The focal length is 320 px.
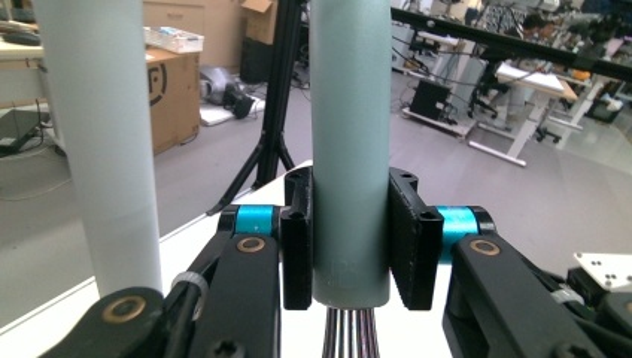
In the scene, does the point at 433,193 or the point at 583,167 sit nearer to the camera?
the point at 433,193

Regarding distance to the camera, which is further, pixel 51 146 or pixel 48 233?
pixel 51 146

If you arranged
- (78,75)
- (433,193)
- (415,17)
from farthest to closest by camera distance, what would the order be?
(433,193)
(415,17)
(78,75)

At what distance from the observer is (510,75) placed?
2.896 meters

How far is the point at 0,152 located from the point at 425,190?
2.411m

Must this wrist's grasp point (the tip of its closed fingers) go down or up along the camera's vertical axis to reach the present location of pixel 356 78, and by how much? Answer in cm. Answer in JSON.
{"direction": "up", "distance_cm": 3.1}

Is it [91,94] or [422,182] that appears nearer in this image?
[91,94]

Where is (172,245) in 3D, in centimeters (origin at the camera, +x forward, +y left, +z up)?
(54.1, 24.2, -11.1)

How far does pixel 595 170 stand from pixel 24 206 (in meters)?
4.632

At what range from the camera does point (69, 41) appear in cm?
6.8

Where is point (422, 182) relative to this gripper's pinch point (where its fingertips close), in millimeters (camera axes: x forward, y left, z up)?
(2194, -748, -19)

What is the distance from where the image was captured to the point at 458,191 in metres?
2.306

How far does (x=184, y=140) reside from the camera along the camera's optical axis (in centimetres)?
208.0

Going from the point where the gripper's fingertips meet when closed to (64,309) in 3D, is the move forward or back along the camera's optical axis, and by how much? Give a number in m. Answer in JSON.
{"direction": "forward", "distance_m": 0.303}

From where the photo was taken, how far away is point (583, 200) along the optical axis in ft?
8.666

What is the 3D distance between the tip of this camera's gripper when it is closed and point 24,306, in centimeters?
134.3

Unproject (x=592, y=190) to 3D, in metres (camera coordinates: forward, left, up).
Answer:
(2.895, -2.493, -0.101)

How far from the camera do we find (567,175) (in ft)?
10.111

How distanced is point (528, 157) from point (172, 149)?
3.323 m

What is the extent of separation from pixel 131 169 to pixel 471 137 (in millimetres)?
3742

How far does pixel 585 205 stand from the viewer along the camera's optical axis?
257.6 centimetres

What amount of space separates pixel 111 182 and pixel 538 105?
3559 millimetres

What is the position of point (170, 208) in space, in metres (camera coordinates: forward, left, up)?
(1.530, 0.690, -0.138)

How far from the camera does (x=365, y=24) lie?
0.077 meters

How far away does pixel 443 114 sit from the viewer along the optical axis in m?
3.380

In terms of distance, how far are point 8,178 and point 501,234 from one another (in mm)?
2596

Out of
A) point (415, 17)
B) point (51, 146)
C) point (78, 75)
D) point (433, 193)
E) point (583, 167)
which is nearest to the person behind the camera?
point (78, 75)
